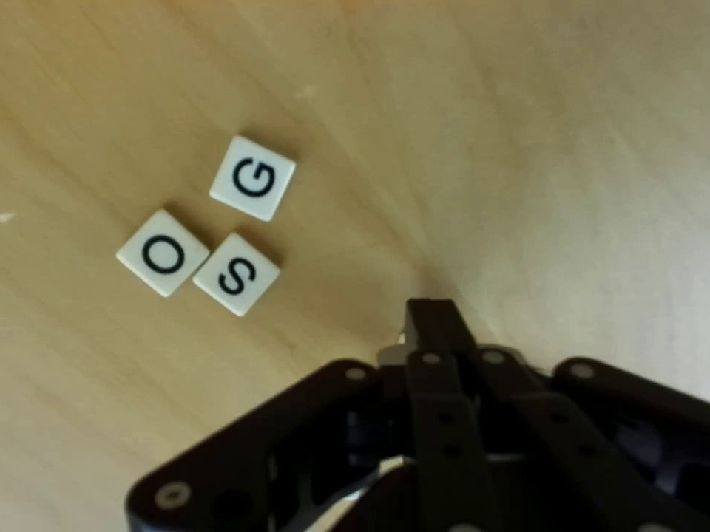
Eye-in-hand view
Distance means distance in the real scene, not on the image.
Please estimate how far the point at x=75, y=258 lies from the point at x=504, y=107.

The distance is about 0.133 meters.

how much deeper in the frame is the point at x=263, y=154 than the point at x=430, y=394

Roughly 0.043 meters.

how far the point at x=153, y=355 from the point at x=263, y=154

Just about 0.069 meters.

